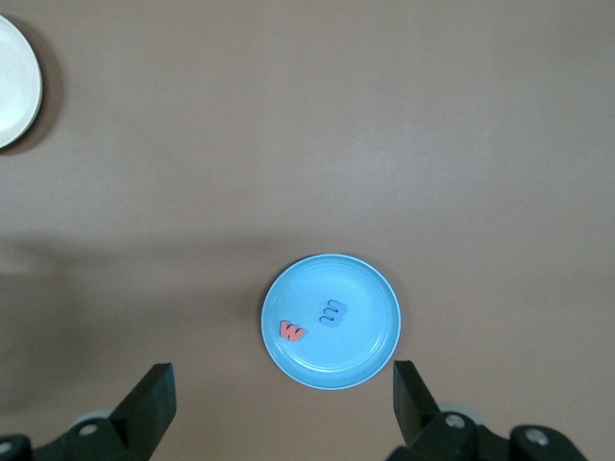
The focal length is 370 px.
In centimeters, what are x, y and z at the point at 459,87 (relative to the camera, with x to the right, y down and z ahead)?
(21.1, -20.3, 52.0)

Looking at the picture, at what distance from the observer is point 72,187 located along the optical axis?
536 mm

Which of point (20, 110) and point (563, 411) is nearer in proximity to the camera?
point (20, 110)

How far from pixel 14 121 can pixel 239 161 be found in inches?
12.66

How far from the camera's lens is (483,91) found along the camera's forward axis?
520 mm

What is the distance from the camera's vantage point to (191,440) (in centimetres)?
56.7

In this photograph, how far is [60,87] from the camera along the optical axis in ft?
1.722

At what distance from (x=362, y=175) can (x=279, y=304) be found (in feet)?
0.728

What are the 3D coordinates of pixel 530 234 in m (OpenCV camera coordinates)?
(0.321, 0.004, 0.535)

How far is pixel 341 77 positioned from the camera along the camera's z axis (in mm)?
520

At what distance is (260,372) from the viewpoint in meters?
0.556

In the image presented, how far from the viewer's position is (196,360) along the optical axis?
556 millimetres

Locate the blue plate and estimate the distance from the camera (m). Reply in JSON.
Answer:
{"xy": [370, 336], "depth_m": 0.541}

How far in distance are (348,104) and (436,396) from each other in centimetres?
45.0

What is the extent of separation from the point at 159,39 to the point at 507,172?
52.8cm

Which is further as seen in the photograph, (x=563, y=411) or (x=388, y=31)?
(x=563, y=411)

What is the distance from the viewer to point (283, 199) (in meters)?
0.535
